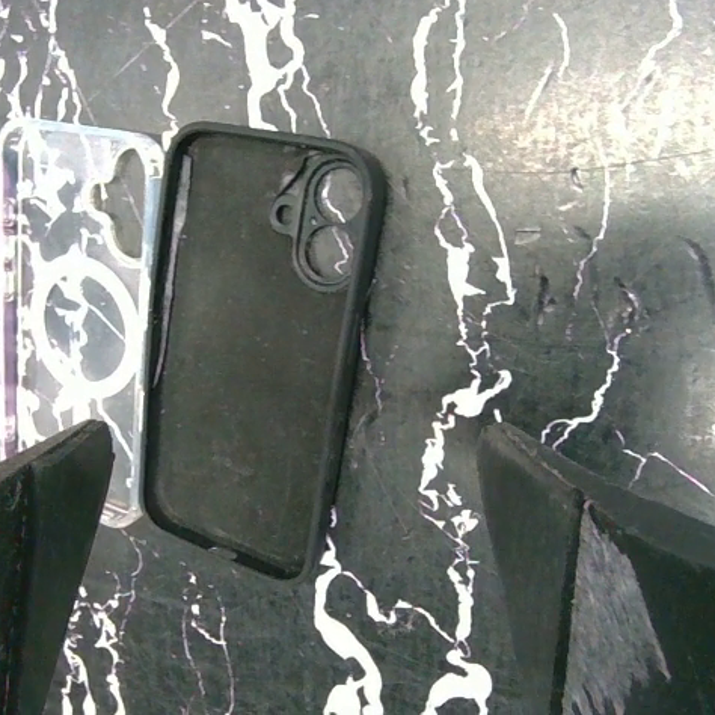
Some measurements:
- TCP to the black case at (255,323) along tool axis: 7.0 centimeters
- hand lateral shift for the black case: left: 1.5 centimeters
